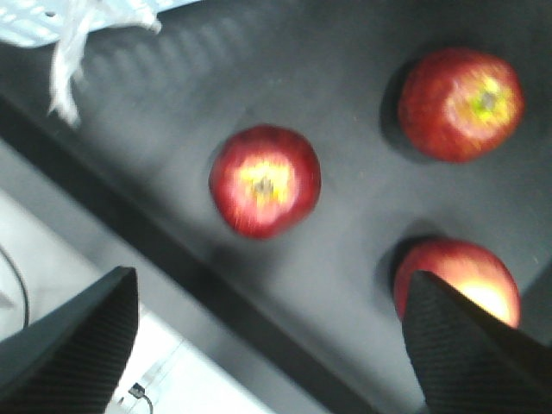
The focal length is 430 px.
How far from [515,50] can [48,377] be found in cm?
36.8

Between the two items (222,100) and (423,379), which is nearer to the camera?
(423,379)

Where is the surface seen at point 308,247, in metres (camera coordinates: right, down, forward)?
(0.023, 0.044, 0.336)

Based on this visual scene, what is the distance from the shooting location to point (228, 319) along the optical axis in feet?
0.985

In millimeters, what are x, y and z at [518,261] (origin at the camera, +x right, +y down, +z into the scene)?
(190, 55, 345)

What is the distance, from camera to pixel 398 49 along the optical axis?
328mm

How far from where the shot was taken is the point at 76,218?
11.25 inches

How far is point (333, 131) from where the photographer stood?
32.9 cm

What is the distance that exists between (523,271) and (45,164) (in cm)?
36.8

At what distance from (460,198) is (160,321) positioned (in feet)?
0.792

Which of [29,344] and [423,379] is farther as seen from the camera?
[423,379]

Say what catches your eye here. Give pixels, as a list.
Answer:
- clear plastic scrap (65,61)

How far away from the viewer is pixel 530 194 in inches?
13.46

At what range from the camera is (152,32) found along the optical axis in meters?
0.321

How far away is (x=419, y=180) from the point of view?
0.336 m

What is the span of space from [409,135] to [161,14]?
201 mm

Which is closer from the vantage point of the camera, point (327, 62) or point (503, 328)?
point (503, 328)

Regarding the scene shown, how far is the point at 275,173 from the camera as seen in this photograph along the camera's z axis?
0.849ft
